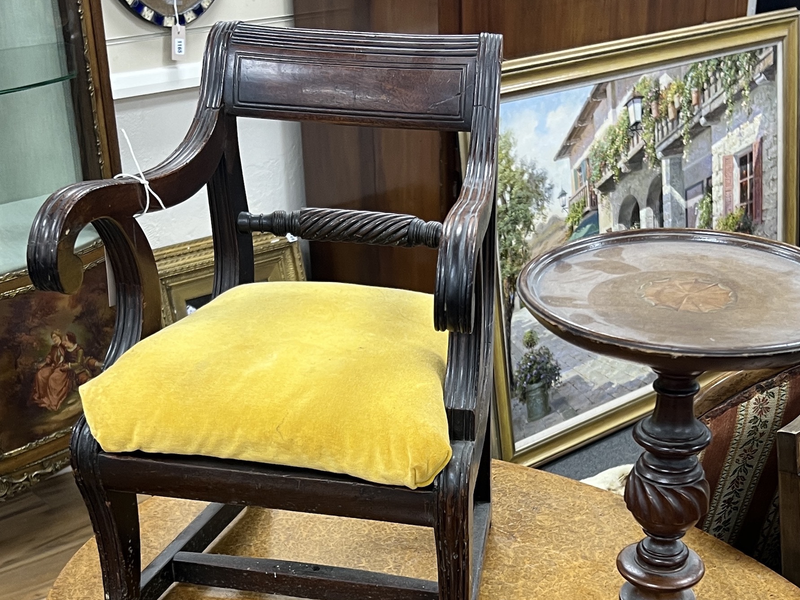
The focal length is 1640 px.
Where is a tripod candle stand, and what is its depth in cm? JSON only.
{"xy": [668, 482], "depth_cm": 124.8}
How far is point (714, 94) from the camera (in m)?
2.418
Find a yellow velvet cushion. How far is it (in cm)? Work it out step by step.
Location: (287, 384)
Edge pixels: (80, 387), (441, 381)
Apparent span = sqrt((441 - 80)^2 + (387 - 381)^2) = 361 px
True span: about 31.4 cm
Depth = focal length * true span / apparent span = 1640 * 31.4 / 361 = 142.6 cm
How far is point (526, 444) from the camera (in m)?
2.299
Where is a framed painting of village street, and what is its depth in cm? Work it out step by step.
Location: (630, 177)
Edge pixels: (500, 451), (732, 19)
Apparent span = sqrt((732 - 500)^2 + (451 - 19)^2) = 490 px
True span: about 69.8 cm
Depth = focal length * true span / apparent span = 1640 * 69.8 / 490 = 233.6 cm
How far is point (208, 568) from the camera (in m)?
1.603
